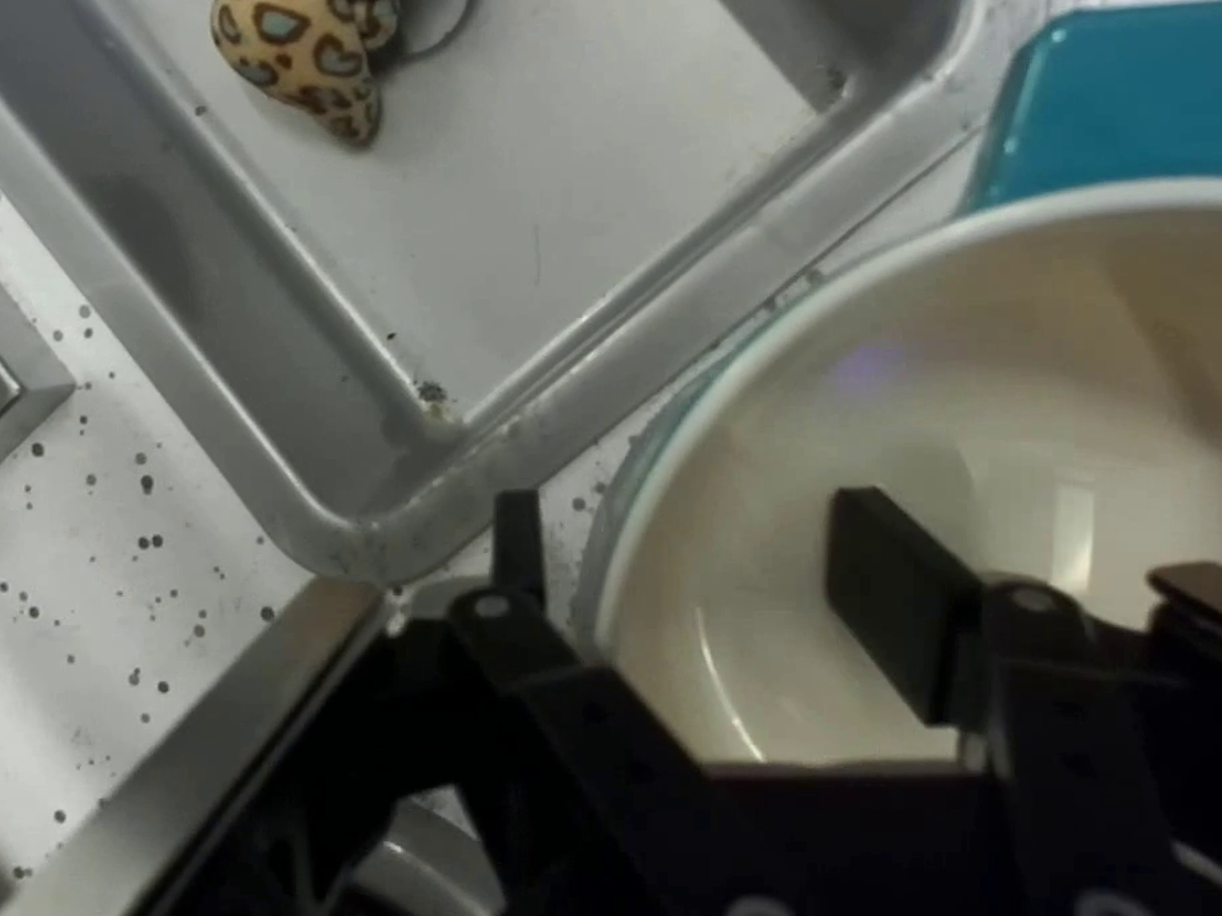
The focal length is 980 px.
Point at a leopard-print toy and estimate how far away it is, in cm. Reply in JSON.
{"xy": [305, 10], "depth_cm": 24.6}
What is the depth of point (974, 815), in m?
0.09
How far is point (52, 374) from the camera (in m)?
0.23
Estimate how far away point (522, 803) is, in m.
0.10
